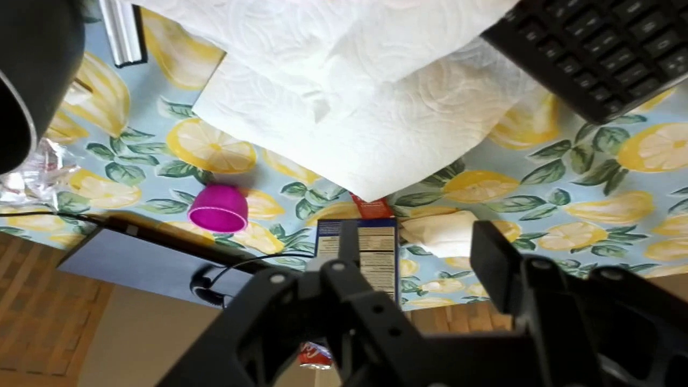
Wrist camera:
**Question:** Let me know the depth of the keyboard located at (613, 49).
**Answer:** 21.4 cm.

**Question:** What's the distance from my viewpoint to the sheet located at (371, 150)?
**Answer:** 31.7 cm.

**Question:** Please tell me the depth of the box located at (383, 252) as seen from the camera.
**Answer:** 41.2 cm.

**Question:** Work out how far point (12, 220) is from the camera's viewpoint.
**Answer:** 49.1 cm.

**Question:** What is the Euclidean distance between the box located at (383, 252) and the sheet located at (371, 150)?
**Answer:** 13.7 cm.

